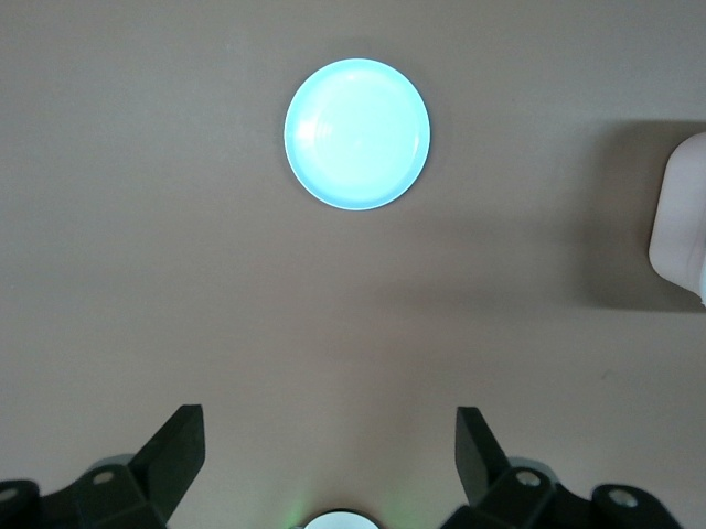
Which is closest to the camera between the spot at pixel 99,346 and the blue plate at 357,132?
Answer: blue plate at 357,132
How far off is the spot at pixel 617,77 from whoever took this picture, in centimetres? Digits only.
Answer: 53.6
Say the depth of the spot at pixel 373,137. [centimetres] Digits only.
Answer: 55.3
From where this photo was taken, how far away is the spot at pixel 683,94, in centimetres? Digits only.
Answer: 54.0
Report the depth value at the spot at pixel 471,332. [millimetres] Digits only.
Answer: 622
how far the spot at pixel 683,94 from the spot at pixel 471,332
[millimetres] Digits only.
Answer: 409
